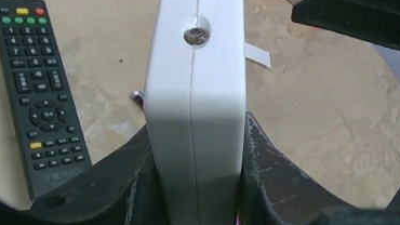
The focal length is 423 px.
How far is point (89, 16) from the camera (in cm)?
42.4
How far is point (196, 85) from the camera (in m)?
0.078
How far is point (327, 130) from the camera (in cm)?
55.4
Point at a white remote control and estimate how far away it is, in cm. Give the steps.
Location: (199, 102)
Opposite edges: (151, 145), (242, 145)
Apparent size = 242 - 151 = 91 px
Real size ≈ 1.8 cm
Distance from the camera = focal length · real size / apparent size = 423 · 1.8 / 91 = 8.4 cm
